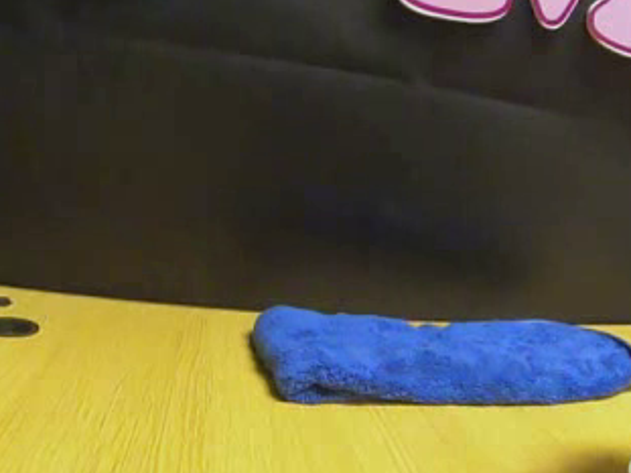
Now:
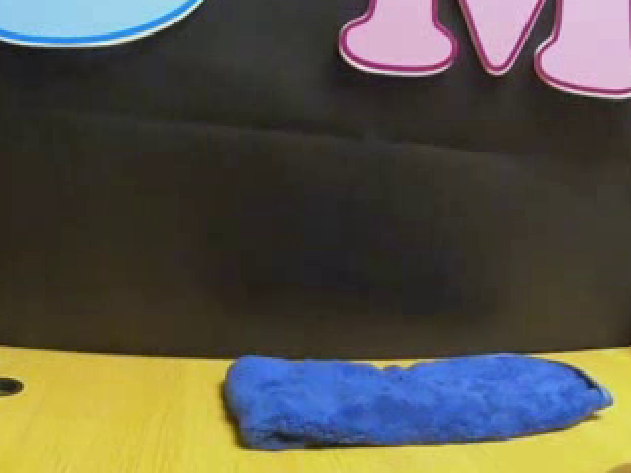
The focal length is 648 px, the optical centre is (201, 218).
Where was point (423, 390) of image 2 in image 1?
[464, 349]
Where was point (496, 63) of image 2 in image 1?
[550, 17]
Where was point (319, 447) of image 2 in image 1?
[359, 402]
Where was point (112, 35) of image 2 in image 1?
out of view
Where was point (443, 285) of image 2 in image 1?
[481, 244]
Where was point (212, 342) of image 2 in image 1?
[239, 291]
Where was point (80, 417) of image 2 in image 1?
[100, 361]
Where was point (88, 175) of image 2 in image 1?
[122, 107]
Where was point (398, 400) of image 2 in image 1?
[440, 357]
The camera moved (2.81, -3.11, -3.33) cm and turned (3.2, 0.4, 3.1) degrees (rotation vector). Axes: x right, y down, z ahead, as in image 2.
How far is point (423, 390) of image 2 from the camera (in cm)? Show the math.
Same point in image 1: (464, 349)
Lens distortion: too large to triangulate
Depth by eye ≈ 53.4 cm
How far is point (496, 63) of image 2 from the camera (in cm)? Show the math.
Same point in image 1: (550, 17)
Lens distortion: too large to triangulate
Depth by eye ≈ 59.7 cm
